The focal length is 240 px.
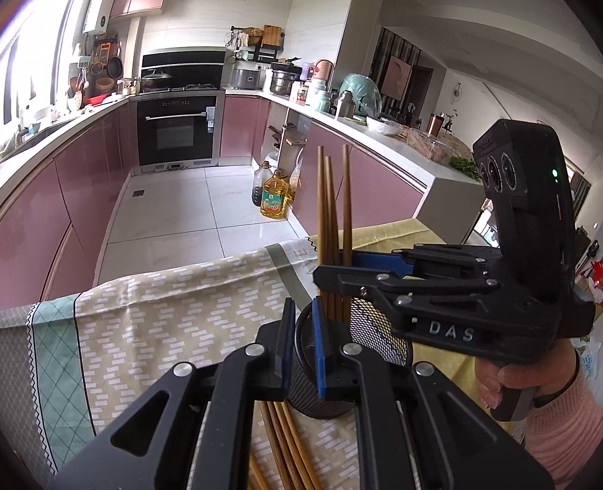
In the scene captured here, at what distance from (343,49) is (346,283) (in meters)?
1.823

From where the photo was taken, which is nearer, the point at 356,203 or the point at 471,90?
the point at 356,203

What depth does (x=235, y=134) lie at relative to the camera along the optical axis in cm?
201.9

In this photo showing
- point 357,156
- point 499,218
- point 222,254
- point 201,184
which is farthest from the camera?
point 201,184

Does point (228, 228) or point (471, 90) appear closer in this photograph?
point (228, 228)

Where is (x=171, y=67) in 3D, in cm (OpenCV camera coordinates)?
(-126.8, -172.1, 151.8)

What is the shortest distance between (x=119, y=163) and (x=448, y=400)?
84.19 inches

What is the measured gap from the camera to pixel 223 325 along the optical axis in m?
0.233

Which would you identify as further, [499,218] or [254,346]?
[499,218]

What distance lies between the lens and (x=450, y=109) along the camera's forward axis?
134.63 inches

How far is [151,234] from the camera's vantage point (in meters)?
1.293

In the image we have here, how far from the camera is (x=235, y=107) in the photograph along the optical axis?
182.4 centimetres

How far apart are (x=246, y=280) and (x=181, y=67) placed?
245.9cm

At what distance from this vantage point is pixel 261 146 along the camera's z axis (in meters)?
1.978

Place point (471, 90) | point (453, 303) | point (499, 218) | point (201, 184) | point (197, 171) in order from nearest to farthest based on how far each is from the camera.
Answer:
point (453, 303), point (499, 218), point (201, 184), point (197, 171), point (471, 90)

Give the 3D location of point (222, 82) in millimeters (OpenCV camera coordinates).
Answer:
(-836, -1701, 1930)

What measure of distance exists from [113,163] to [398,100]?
12.713ft

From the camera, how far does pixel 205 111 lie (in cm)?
172.9

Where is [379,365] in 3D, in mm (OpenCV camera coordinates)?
(26, 40, 68)

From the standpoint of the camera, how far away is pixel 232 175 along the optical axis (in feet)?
6.776

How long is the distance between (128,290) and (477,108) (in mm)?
5469

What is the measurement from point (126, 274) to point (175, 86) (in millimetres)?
1816

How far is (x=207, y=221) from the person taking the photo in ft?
4.940
